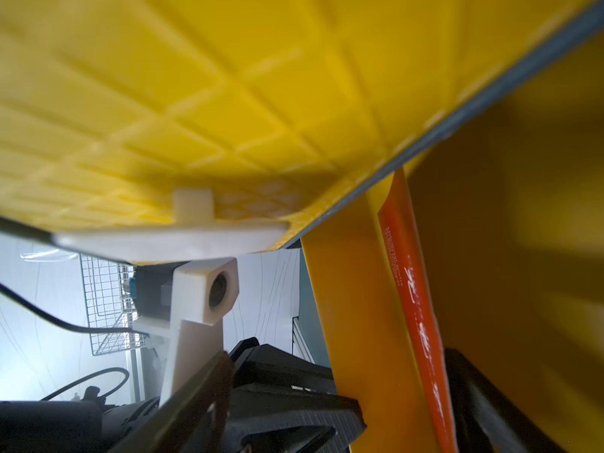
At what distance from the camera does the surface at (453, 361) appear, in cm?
8.3 cm.
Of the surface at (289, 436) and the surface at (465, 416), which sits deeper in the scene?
The surface at (289, 436).
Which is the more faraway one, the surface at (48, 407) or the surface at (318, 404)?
The surface at (48, 407).
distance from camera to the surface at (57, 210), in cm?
7.5 cm.
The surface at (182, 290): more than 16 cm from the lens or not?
No.
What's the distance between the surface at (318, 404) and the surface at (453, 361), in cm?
7.1 cm.
